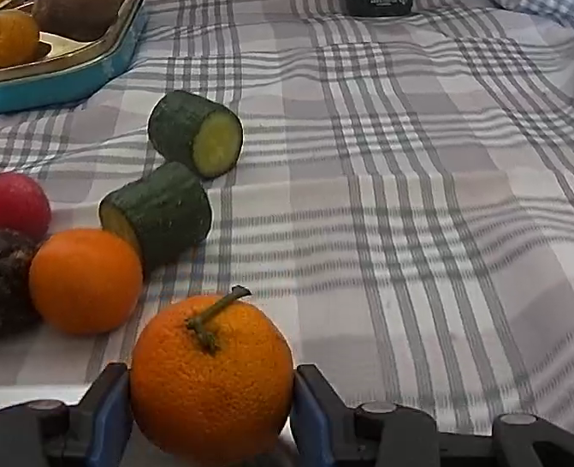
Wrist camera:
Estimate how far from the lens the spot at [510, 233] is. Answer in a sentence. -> The z-distance from the camera to the spot at [510, 233] is 24.8cm.
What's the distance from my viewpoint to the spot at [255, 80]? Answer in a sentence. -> The camera sees the spot at [255, 80] at a depth of 38.2cm.
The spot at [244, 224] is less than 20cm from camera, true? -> no
